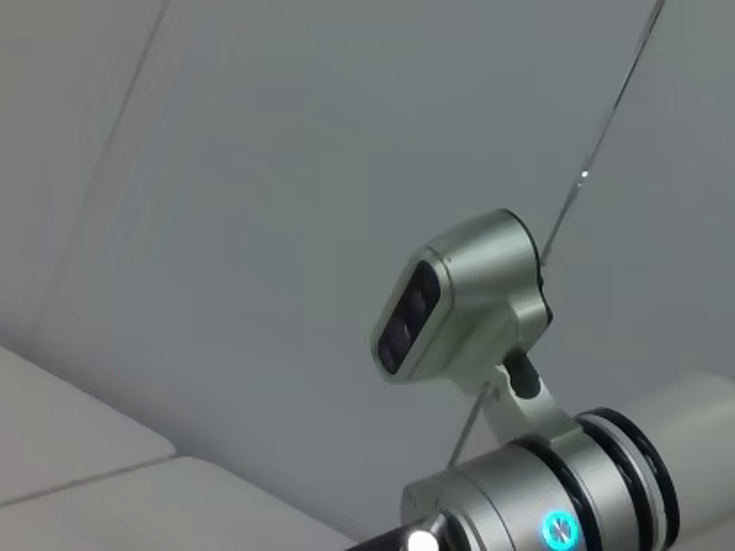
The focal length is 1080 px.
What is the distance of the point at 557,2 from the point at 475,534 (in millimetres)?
540

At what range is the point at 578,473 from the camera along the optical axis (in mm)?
440

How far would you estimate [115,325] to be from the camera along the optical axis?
3.054 feet

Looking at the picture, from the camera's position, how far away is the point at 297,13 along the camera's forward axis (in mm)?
899

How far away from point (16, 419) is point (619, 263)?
46.3 centimetres

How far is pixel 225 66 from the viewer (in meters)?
0.91

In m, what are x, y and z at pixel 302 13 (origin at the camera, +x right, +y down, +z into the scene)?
(-0.054, -0.219, 0.898)

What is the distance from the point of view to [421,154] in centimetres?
87.3

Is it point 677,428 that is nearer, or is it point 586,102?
point 677,428

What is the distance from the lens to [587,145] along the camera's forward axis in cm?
84.4

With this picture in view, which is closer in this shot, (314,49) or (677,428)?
(677,428)

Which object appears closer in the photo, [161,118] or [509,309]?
[509,309]

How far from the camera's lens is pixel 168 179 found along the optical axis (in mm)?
922

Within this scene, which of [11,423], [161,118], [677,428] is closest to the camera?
[677,428]

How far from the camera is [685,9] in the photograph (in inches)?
32.69

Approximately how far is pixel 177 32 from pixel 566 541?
631 millimetres

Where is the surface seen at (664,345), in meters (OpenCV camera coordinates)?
(0.219, 0.051, 0.827)

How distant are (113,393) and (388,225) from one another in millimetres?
280

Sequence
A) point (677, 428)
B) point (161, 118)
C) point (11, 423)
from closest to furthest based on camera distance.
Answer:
point (677, 428)
point (11, 423)
point (161, 118)

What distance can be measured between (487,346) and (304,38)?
0.47 meters

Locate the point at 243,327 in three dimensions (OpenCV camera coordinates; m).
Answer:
(-0.104, 0.043, 0.904)

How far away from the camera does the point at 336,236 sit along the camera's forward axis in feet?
2.91

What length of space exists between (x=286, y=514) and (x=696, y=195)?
393mm
